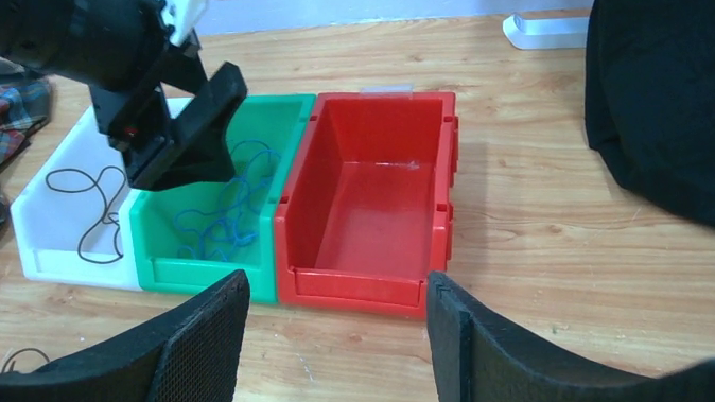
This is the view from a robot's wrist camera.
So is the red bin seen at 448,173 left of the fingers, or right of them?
right
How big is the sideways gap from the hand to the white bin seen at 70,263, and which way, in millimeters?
left: 237 millimeters
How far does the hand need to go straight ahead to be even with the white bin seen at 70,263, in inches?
5.5 inches
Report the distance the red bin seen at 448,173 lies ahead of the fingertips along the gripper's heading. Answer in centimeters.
15.5 centimeters
